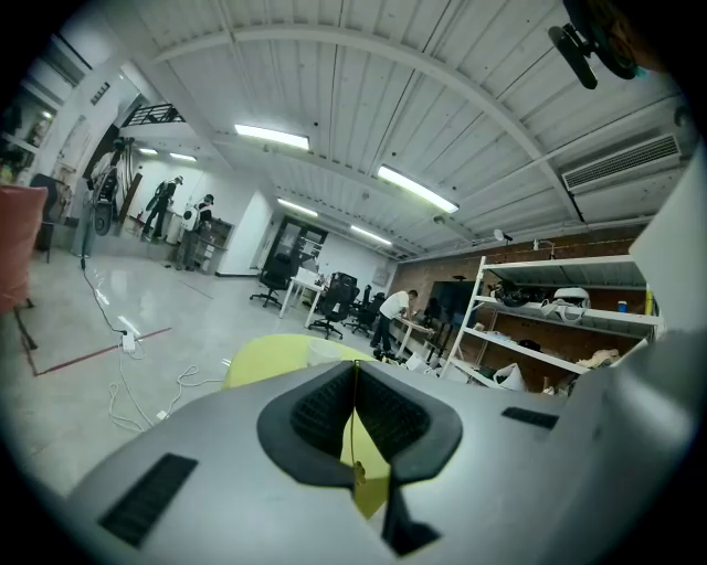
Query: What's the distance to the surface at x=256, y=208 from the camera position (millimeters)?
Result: 4340mm
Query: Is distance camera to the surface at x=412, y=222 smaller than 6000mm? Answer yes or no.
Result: yes
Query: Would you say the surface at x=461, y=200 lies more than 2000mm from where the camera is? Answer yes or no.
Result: yes
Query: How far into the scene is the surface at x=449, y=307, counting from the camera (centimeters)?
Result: 281.9cm
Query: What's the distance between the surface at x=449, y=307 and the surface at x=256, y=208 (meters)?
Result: 5.511m
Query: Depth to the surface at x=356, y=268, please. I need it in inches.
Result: 223.1in
